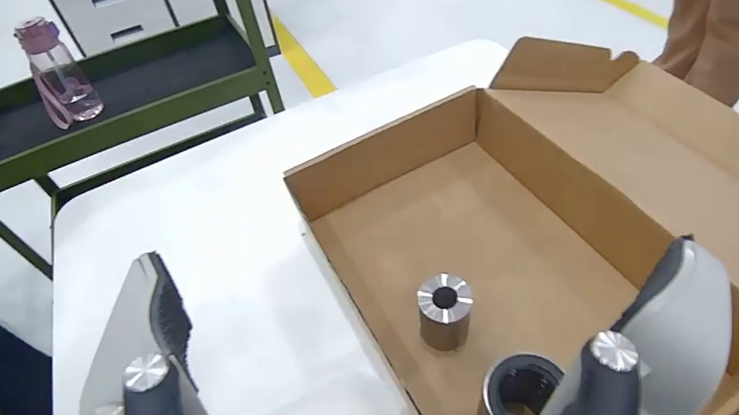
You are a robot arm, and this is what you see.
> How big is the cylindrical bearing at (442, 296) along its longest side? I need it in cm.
I'd say 5.8 cm.
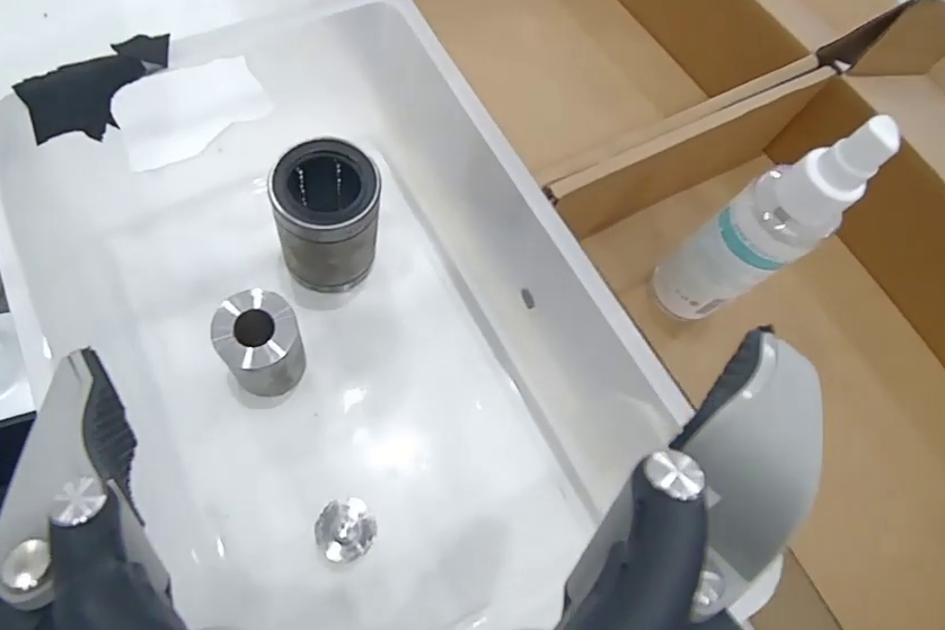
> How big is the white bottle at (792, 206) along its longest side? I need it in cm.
I'd say 13.5 cm.
